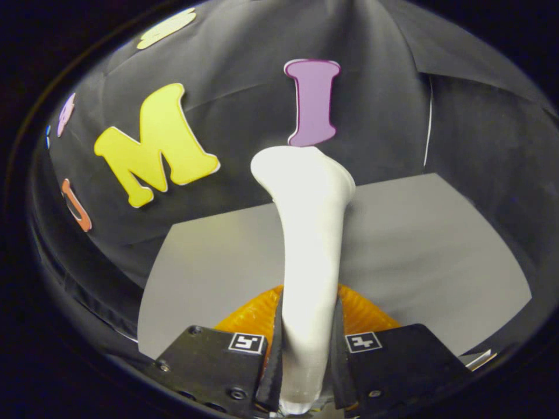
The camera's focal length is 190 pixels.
The depth of the spot at (346, 76) is 37.0 cm.
Looking through the camera, the spot at (193, 137) is about 41.3 cm away.
The range offset of the spot at (228, 173) beyond the spot at (182, 270) is 27.9 cm.
The vector from the spot at (346, 76) to the spot at (411, 162) has a length of 39.1 cm.
In this photo, of the spot at (321, 306) and the spot at (211, 209), the one closer to the camera is the spot at (321, 306).
